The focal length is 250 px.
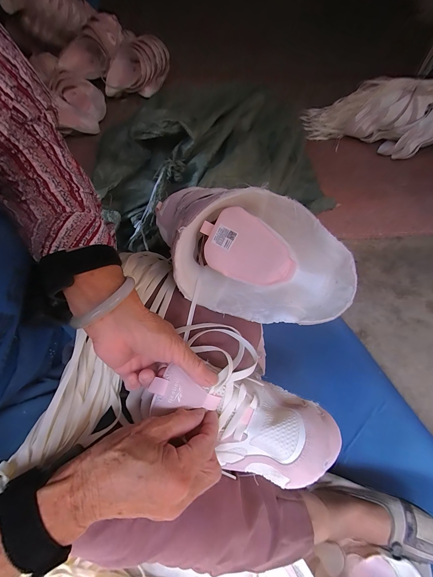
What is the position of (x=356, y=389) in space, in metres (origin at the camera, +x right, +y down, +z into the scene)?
(0.339, 0.246, 0.599)

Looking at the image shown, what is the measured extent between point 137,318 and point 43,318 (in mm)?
94

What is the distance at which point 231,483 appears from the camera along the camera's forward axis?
10.90 inches

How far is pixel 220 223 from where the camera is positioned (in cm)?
30.1

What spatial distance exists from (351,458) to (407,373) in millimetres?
277

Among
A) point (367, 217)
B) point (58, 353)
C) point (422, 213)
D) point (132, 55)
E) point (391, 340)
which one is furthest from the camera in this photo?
point (132, 55)

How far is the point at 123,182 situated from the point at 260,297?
0.59 m

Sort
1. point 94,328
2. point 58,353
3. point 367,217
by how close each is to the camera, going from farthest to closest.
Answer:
point 367,217 > point 58,353 > point 94,328

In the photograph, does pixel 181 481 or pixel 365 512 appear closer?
pixel 181 481

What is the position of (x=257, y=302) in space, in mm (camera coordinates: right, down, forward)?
(50, 18, 306)

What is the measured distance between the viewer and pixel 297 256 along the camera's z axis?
0.29 metres

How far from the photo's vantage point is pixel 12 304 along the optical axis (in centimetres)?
21.6

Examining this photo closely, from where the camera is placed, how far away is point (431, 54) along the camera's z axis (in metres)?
1.07

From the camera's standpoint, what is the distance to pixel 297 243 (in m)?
0.28

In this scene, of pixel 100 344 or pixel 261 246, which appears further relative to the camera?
pixel 261 246

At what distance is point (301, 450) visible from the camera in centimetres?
23.1

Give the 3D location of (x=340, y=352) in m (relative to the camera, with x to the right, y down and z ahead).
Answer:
(0.313, 0.161, 0.623)

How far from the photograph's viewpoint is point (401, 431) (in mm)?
555

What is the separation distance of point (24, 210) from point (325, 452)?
354 mm

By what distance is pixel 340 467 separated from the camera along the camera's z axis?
0.56 meters

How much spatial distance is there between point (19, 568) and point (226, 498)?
17.5 centimetres

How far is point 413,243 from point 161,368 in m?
0.94

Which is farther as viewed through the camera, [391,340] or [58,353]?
[391,340]
